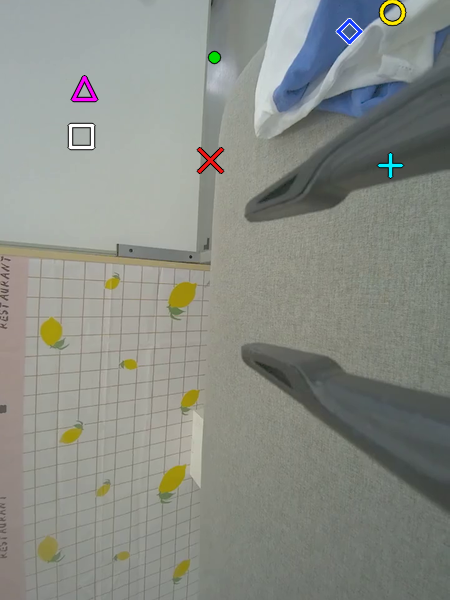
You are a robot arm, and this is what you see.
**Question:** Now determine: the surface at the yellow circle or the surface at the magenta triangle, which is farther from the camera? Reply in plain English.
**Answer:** Of the surface at the yellow circle and the surface at the magenta triangle, the one sitting further away is the surface at the magenta triangle.

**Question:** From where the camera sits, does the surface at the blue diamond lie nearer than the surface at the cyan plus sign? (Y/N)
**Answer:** N.

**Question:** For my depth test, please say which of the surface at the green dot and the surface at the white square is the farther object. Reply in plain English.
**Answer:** Out of the surface at the green dot and the surface at the white square, the one further from the camera is the surface at the green dot.

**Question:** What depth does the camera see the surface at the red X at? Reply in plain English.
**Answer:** The surface at the red X appears at a camera distance of 117.4 centimeters.

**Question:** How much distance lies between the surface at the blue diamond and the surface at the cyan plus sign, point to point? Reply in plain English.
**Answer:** The direct distance between the surface at the blue diamond and the surface at the cyan plus sign works out to 21.8 centimeters.

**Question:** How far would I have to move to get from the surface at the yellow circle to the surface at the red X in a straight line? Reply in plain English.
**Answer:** Between the surface at the yellow circle and the surface at the red X, the distance is 108.1 centimeters.

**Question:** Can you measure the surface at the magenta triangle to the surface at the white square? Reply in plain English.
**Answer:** The distance of the surface at the magenta triangle from the surface at the white square is about 15.1 centimeters.

